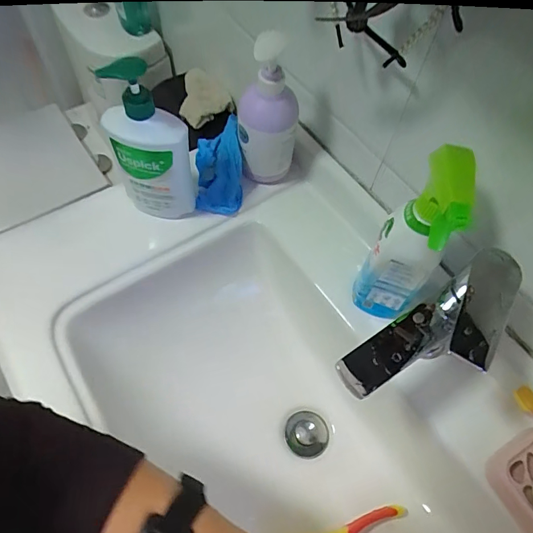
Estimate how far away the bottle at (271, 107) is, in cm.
56.4
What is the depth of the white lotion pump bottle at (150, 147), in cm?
51.4
